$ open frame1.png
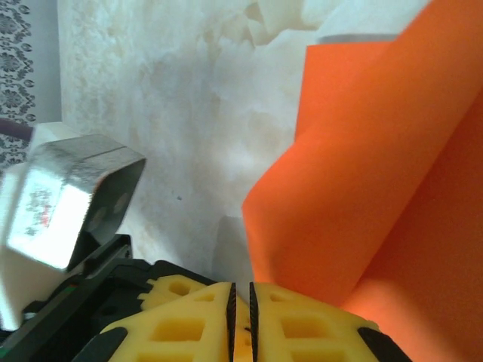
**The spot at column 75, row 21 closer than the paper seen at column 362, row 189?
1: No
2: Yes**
1

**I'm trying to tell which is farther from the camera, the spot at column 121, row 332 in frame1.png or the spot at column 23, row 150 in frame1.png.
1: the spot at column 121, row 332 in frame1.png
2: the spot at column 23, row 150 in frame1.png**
2

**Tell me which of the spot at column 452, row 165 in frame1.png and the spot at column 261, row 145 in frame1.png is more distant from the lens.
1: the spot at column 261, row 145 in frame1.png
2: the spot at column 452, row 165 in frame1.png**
1

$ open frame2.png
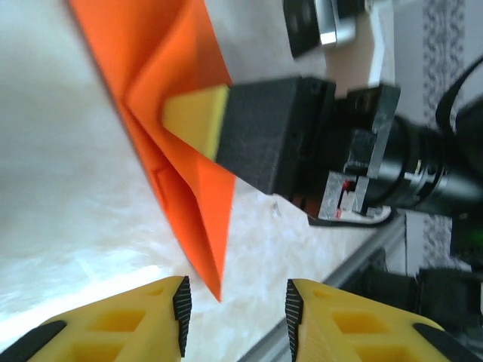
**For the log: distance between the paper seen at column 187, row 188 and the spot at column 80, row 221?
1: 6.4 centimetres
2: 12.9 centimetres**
1

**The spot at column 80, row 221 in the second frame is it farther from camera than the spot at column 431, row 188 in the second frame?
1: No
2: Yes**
1

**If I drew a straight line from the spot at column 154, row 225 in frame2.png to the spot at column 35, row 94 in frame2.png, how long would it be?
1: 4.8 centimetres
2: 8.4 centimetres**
2

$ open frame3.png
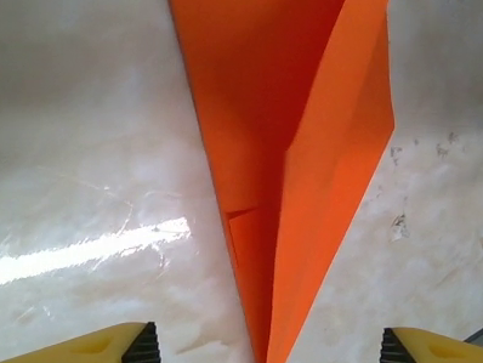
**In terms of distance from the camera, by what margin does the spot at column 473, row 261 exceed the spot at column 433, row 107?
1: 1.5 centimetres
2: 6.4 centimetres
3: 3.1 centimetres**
2

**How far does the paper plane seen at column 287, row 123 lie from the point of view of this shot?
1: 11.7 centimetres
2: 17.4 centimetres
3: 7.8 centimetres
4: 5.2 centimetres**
2

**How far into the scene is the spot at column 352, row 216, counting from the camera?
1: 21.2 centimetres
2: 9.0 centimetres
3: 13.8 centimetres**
1

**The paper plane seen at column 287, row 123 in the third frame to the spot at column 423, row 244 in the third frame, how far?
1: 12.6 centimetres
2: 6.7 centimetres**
1

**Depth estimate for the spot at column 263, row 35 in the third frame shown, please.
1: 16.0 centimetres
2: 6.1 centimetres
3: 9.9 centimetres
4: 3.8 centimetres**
1

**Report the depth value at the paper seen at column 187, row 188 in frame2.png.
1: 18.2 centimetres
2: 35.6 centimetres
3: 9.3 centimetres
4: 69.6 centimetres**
1

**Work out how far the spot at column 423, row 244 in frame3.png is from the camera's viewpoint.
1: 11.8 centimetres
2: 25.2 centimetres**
2

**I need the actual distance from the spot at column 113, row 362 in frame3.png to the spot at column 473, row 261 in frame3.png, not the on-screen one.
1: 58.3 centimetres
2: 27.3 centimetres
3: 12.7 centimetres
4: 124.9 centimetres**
2

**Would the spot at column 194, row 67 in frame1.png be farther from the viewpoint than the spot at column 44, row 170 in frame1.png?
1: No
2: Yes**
2

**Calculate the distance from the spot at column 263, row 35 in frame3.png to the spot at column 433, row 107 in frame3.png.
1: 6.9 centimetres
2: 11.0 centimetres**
2

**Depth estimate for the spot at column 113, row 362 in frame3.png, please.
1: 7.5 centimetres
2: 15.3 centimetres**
1

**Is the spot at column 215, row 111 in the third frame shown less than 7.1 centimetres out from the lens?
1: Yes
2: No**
2

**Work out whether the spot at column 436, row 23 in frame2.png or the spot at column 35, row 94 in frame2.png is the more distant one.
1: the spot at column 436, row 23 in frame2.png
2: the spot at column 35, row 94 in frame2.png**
1

